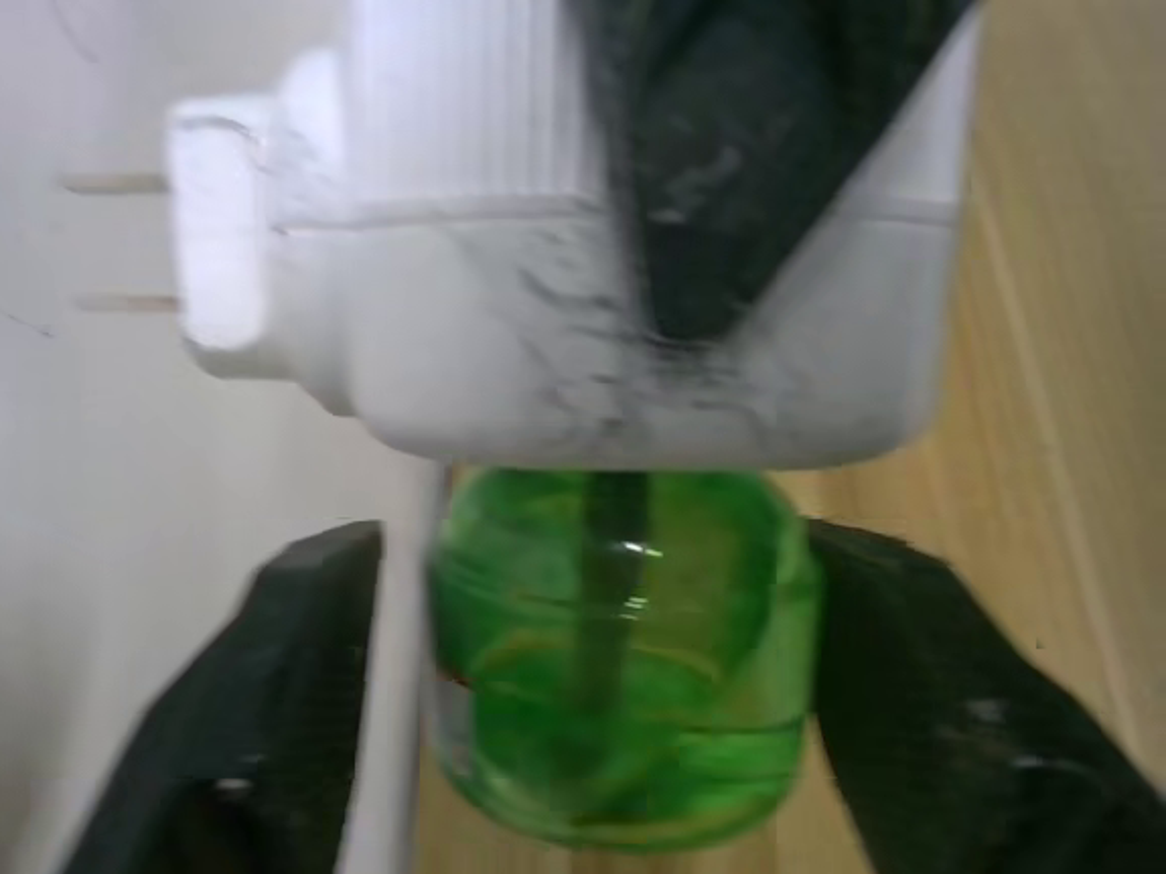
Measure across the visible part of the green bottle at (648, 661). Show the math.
Actual size ≈ 3.9 cm
Endpoints: (433, 659), (811, 663)
Apparent size = √((811 − 433)² + (663 − 659)²) = 378 px
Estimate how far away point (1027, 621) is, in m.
0.198
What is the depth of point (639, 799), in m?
0.079
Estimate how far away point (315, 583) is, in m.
0.078
